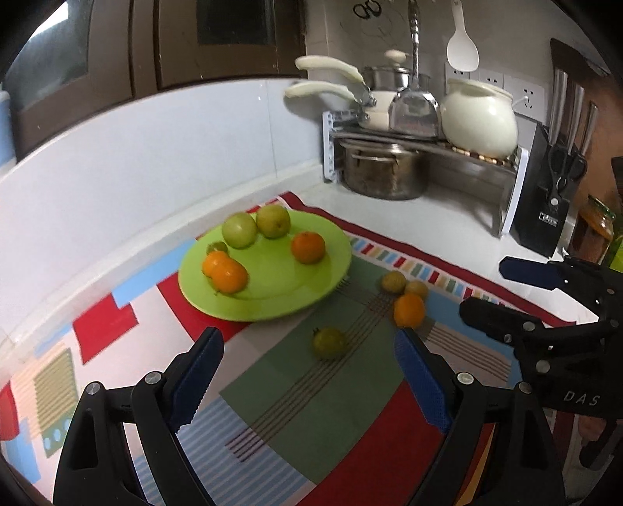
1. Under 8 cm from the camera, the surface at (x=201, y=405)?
nope
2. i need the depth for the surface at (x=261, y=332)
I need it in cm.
22.3
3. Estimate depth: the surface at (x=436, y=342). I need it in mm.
197
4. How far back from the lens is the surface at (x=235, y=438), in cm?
14.1
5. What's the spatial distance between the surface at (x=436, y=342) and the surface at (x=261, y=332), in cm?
17.1
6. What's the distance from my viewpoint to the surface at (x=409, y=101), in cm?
31.8
